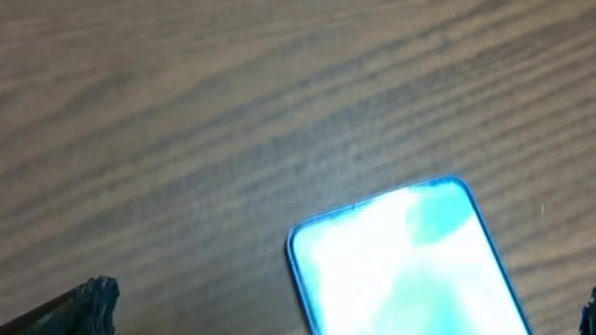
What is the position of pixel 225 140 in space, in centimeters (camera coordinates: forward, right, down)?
(20.7, -2.8, -1.1)

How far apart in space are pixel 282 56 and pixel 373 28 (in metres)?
0.045

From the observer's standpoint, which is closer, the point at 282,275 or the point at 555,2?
the point at 282,275

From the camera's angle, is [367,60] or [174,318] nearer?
[174,318]

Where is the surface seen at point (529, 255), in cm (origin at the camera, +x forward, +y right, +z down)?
(19.6, 9.4, 3.6)

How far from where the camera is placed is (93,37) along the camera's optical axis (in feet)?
0.722

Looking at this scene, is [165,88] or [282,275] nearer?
[282,275]

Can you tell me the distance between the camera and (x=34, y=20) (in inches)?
8.71

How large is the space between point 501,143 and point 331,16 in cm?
9.7

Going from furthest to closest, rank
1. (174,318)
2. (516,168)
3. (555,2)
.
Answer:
(555,2) → (516,168) → (174,318)

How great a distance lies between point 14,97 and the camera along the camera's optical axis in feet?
0.688

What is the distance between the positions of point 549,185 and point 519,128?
2.8 cm

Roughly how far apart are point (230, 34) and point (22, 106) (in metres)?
0.087

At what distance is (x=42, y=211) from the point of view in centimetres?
19.5

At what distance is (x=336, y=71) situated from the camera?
21.9cm

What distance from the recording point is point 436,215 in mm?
190

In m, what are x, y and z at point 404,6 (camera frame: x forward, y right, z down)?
(0.232, 0.051, -0.077)

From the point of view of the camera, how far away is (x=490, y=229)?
199 millimetres

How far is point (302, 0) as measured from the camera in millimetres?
231

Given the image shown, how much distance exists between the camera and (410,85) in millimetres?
218

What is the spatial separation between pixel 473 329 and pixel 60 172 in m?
0.164

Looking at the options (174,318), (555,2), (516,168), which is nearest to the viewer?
(174,318)

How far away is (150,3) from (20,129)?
7.4 cm
